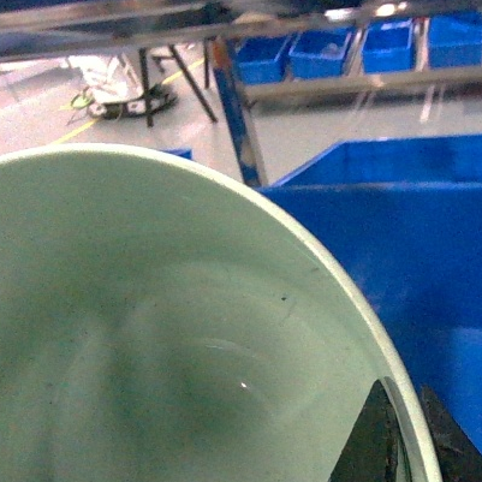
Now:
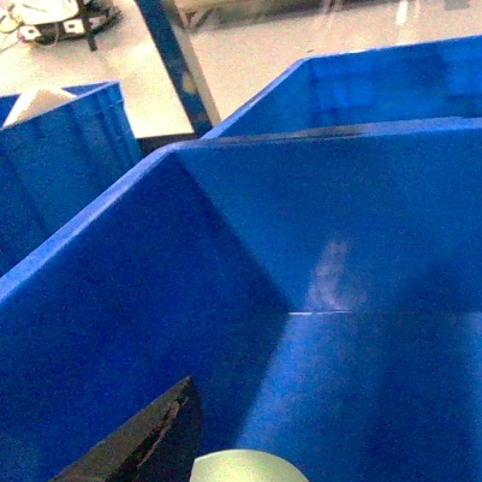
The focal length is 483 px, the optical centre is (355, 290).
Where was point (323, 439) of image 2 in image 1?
hidden
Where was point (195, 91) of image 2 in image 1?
[252, 162]
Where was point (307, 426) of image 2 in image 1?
hidden
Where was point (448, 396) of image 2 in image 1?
[433, 378]
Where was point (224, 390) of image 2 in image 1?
hidden
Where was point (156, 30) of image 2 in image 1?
[229, 111]
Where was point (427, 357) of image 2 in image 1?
[419, 354]
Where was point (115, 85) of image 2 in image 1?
[189, 152]
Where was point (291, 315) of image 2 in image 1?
hidden
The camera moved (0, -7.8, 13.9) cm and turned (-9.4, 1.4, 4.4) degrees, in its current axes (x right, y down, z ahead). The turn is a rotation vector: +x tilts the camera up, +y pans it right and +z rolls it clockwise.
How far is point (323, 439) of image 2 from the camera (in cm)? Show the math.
Same point in image 1: hidden, so can't triangulate
Depth ≈ 35.0 cm
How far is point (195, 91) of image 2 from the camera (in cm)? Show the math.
Same point in image 1: (252, 162)
Lens distortion: small
With the camera's turn undone = (252, 162) rotated by (9.4, -1.4, -4.4) degrees = (220, 81)
Disparity in x = 220 - 195 = 25 px
Pixels from centre = 220 - 355 = -135 px
Depth = (focal length * move right - pixels from centre * move ahead) / disparity = (483 * 0 - (-135) * 13.9) / 25 = (0 - (-1876.5)) / 25 = 1876.5 / 25 = 75.1 cm
